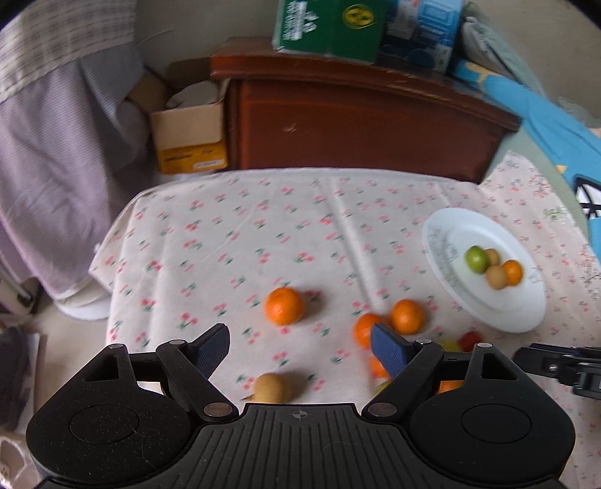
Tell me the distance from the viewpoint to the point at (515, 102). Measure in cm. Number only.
33.3
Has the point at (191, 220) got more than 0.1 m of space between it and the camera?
yes
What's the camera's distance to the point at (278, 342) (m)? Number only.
0.222
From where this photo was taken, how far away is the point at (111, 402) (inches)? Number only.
2.1
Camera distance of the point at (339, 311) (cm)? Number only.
24.8
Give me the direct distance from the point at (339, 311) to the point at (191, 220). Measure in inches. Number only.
7.5
